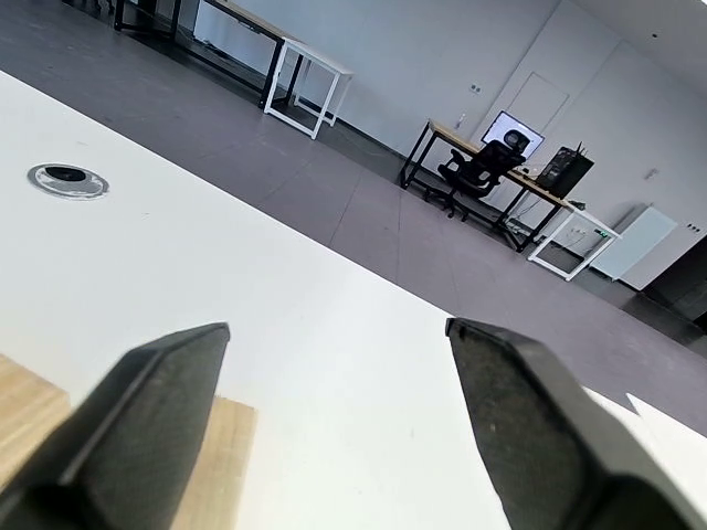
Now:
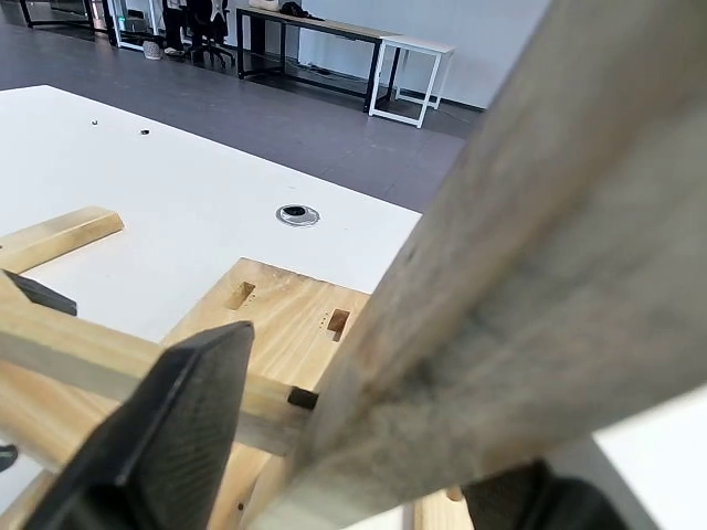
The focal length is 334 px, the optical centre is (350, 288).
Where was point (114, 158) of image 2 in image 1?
out of view
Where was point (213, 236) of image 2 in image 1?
out of view
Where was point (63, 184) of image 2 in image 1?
out of view
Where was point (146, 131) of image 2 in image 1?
out of view
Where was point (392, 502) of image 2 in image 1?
out of view
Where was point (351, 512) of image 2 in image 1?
out of view
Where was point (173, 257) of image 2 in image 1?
out of view
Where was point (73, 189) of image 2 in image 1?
out of view
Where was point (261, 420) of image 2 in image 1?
out of view
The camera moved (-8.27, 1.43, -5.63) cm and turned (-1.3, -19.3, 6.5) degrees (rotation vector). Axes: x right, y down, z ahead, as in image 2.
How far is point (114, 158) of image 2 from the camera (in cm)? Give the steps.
In image 1: out of view, so can't triangulate
Depth by eye ≈ 43.9 cm
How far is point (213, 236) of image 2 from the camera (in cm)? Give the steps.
In image 1: out of view, so can't triangulate
Depth by eye ≈ 34.7 cm
